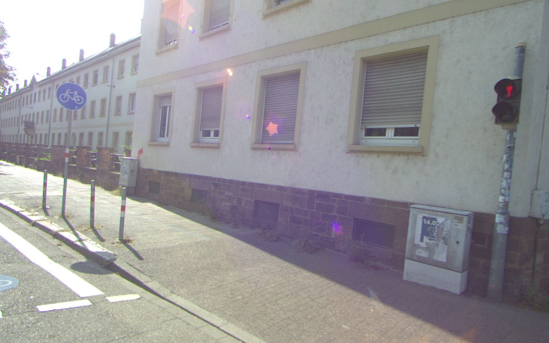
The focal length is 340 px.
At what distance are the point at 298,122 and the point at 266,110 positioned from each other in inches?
48.5

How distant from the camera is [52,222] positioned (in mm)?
7162

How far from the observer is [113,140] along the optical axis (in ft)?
98.6

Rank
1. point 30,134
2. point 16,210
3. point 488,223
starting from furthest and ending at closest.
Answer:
point 30,134 → point 16,210 → point 488,223

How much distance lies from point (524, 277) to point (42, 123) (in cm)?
5664

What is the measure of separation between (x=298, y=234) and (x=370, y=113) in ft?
8.83

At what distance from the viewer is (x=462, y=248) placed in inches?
173

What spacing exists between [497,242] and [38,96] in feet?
197

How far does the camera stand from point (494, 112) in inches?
182

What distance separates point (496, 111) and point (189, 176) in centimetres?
777

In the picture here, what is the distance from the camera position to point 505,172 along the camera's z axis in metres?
4.27

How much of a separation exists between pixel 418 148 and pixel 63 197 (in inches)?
399

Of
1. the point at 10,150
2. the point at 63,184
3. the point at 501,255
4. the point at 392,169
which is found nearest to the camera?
the point at 501,255

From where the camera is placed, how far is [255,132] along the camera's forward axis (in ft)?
26.3

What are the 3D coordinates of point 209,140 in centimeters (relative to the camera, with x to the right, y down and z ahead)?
(-181, -83, 965)

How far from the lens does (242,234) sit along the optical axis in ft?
23.2

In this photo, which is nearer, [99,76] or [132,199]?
[132,199]

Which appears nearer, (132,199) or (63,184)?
(132,199)

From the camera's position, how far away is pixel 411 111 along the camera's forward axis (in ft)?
18.3

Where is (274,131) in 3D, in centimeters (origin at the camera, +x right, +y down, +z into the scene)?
(1, -89, 781)

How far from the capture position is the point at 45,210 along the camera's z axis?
8.45 metres

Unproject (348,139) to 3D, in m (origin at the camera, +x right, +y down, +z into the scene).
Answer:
(1.38, -0.58, 6.24)

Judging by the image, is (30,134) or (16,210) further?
(30,134)
